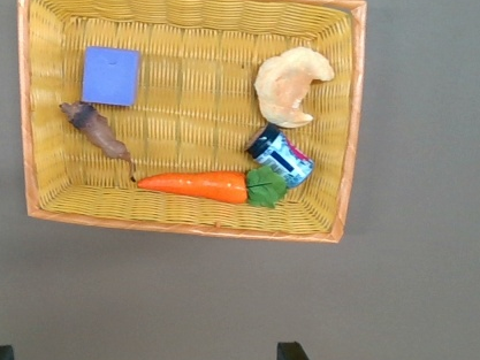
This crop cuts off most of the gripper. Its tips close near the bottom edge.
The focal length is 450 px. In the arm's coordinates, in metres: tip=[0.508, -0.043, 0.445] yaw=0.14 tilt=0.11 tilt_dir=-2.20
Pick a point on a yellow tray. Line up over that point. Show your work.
Yellow tray: pixel (36, 96)
Going straight down, the gripper lands at: (190, 169)
Gap right in the picture ≈ -0.182 m
Gap up in the picture ≈ 0.098 m
Picture right, in the arm's axes = (cos(yaw), sin(yaw)) = (cos(0.14), sin(0.14)) = (0.990, 0.140)
Picture up, in the arm's axes = (-sin(yaw), cos(yaw)) = (-0.140, 0.990)
Move = gap right × picture right + gap up × picture up = -0.182 × (0.990, 0.140) + 0.098 × (-0.140, 0.990) = (-0.194, 0.072) m
New position = tip + move = (0.508, -0.043) + (-0.194, 0.072) = (0.314, 0.029) m
Distance to move = √((-0.194)² + 0.072²) = 0.207 m
Lined up before moving (within 0.02 m)? 0.207 ≥ 0.02, so no
